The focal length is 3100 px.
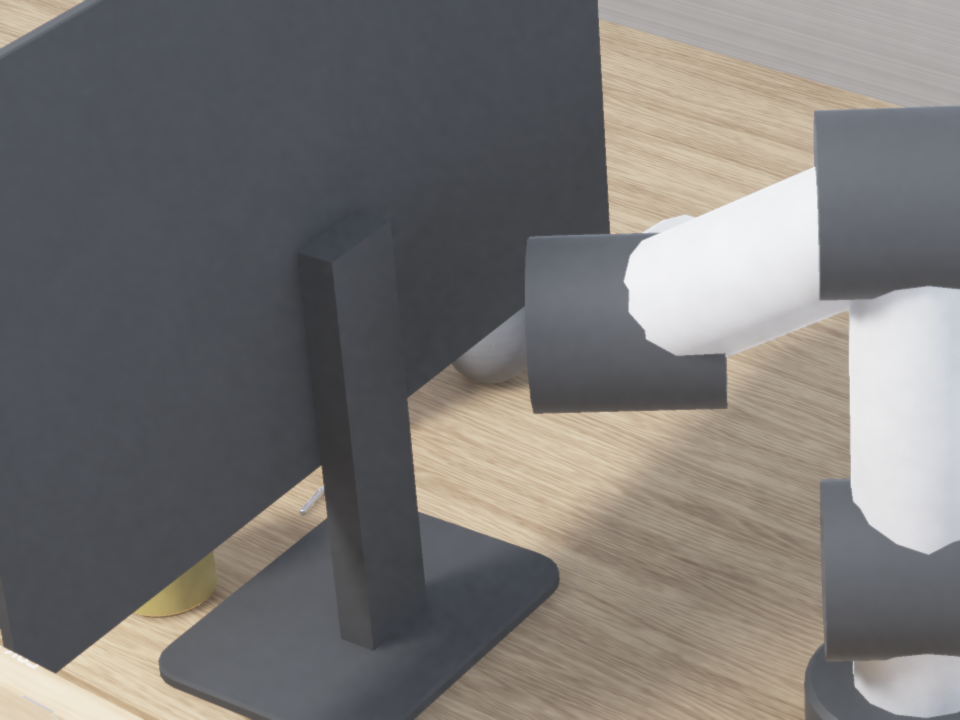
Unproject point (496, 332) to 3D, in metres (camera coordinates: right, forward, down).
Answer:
(0.011, 2.105, -0.019)

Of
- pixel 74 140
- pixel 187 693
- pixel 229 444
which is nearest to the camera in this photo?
pixel 74 140

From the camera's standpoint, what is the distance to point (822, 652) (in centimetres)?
180.0

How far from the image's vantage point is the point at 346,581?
185.8 centimetres

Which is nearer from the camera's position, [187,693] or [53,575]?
[53,575]

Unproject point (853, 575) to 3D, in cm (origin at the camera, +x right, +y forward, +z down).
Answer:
(20.4, 169.0, 11.8)

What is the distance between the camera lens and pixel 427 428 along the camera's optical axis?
6.902 ft

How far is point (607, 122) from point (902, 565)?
0.853m

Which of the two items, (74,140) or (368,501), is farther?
(368,501)

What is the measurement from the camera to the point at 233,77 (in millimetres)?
1662

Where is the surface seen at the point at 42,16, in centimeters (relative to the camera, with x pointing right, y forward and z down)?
(-38.5, 272.7, -30.2)

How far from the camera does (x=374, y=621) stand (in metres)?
1.866

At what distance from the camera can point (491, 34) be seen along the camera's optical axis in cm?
185.7

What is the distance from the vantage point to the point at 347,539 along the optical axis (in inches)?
72.42

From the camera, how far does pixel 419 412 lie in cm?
212.2

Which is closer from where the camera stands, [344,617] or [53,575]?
[53,575]

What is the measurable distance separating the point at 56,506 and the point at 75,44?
0.818 ft

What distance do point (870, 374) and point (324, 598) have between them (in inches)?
16.91

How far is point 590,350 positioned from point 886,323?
176mm

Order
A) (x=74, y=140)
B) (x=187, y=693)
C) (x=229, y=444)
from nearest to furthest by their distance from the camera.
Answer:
(x=74, y=140) < (x=229, y=444) < (x=187, y=693)

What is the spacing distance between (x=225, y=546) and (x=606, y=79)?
0.700 meters

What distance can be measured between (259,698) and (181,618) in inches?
4.53

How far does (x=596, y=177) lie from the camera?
2.000 meters
